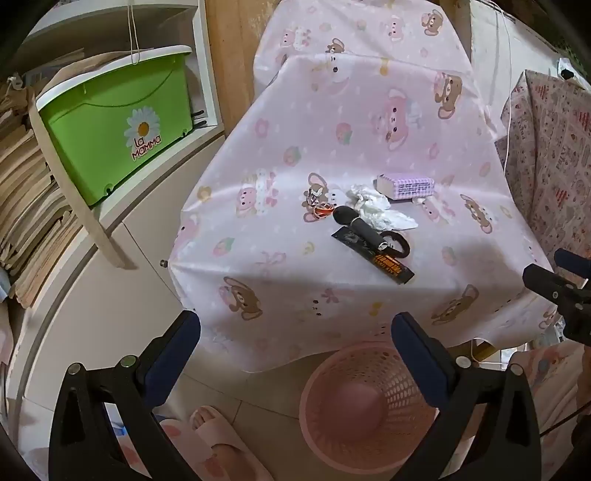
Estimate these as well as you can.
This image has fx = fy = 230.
- Point to the crumpled white tissue, then give the depth in cm.
- column 376, row 208, 25.7 centimetres
- How far is the pink cartoon tablecloth @ column 369, row 129 from where the picture was taken?
- 27.9 centimetres
- Locate the purple checked pack and estimate the distance from the camera (cm).
- column 406, row 185, 26.9 centimetres
- Tell me the distance between the camera and the black wrapper strip.
- 21.3 centimetres
